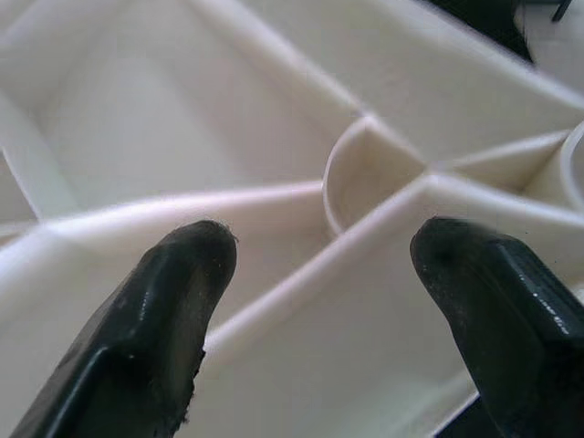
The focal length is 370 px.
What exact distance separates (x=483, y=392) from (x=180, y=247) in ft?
0.222

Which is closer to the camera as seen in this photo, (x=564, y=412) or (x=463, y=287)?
(x=564, y=412)

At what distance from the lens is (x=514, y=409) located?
6.4 cm

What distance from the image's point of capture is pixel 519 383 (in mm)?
62

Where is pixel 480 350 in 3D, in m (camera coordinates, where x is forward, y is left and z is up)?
(0.072, -0.037, -0.025)

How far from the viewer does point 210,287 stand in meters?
0.085

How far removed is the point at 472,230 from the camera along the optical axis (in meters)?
0.080

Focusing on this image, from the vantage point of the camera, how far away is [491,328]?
0.068 m

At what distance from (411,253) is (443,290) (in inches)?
0.70

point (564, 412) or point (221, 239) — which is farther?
point (221, 239)

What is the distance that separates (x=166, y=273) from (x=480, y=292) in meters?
0.059

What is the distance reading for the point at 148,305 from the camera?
62 millimetres

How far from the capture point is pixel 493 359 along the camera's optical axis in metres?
0.068

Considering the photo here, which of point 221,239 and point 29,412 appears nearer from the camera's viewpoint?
point 29,412

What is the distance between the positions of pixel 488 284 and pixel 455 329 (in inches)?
0.74

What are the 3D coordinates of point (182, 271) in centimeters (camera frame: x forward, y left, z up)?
(7.0, 2.0, -1.0)

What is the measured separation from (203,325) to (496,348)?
0.059 metres

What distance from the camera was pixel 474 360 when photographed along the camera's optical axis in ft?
0.243

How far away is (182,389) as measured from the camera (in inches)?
2.80

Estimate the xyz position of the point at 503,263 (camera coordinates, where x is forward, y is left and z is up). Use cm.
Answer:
(6.7, -3.8, -0.8)
